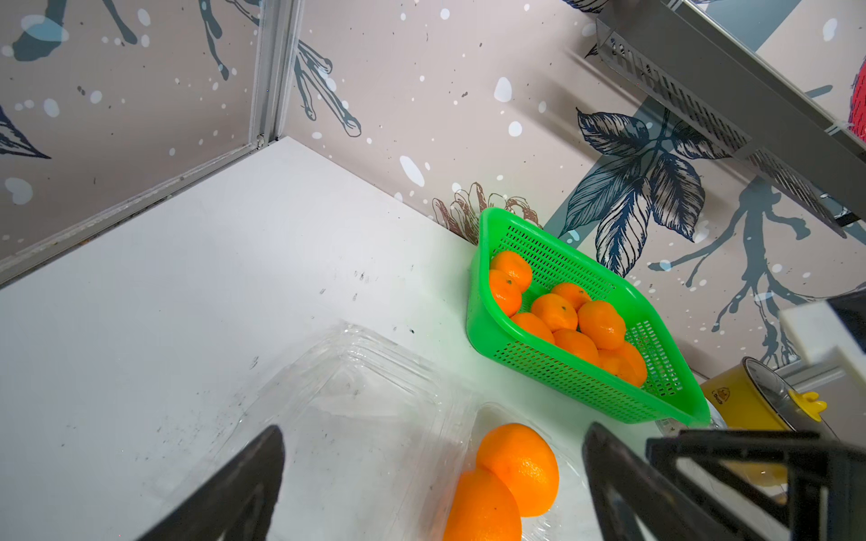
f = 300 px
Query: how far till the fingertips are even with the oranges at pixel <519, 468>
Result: ~9.9cm.
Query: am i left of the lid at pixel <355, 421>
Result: No.
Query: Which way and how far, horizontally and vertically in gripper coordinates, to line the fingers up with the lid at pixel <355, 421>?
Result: 7.2cm left; 17.0cm down.
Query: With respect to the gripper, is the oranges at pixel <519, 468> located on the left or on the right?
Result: Right.
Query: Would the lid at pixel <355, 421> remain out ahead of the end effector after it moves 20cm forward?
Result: No.
